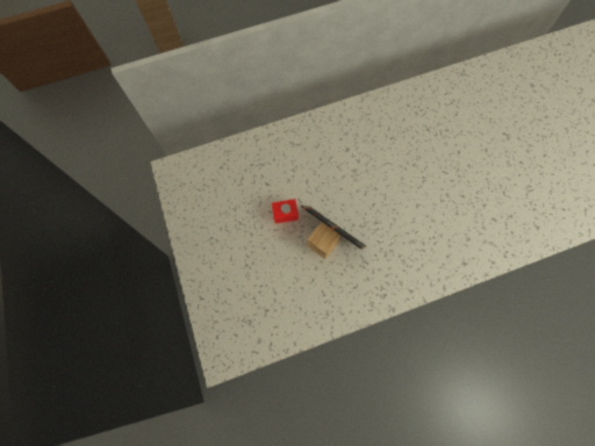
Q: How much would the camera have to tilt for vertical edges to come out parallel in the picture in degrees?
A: 68
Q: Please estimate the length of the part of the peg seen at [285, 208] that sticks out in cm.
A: 0.9
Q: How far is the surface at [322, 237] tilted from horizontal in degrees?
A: 0
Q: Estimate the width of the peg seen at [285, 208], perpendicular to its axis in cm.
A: 2.3
